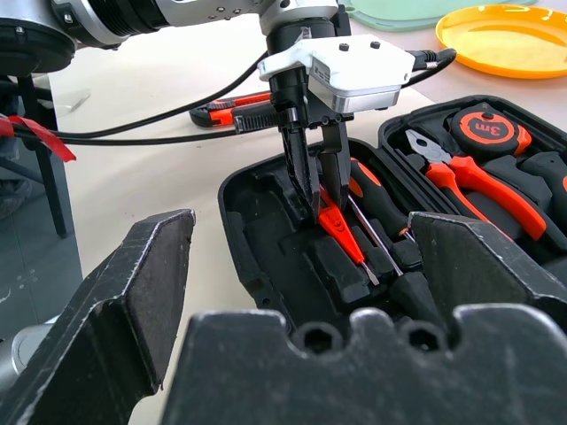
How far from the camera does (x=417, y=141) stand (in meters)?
0.307

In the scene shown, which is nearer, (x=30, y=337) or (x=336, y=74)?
(x=336, y=74)

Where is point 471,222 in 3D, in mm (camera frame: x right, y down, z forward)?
(41, 3, 76)

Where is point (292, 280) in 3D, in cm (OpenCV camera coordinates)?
(0.9, 4.9, 24.4)

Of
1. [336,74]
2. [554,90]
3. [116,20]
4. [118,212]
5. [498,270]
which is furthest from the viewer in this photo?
[554,90]

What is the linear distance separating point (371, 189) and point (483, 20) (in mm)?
392

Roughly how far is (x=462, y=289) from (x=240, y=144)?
0.308 meters

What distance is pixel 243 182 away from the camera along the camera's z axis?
29.0 cm

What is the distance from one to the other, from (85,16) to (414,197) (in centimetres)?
25.8

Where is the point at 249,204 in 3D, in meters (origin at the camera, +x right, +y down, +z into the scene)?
(-0.025, -0.004, 0.287)

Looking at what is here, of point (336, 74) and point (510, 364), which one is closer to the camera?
point (510, 364)

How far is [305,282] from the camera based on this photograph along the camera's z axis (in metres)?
0.242

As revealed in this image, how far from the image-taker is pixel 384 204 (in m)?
0.262

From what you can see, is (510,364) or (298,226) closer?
(510,364)

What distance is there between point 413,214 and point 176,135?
1.071 feet

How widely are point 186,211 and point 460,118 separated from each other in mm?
302

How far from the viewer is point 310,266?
250mm

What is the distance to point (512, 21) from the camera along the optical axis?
477 mm

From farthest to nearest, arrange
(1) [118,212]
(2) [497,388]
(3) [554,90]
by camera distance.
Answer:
(3) [554,90] → (1) [118,212] → (2) [497,388]

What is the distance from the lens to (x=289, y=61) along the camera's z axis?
20.7 centimetres

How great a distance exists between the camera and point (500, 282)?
6.4 cm

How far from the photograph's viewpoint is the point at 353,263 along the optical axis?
0.761 ft

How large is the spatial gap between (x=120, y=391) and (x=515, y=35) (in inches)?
22.98
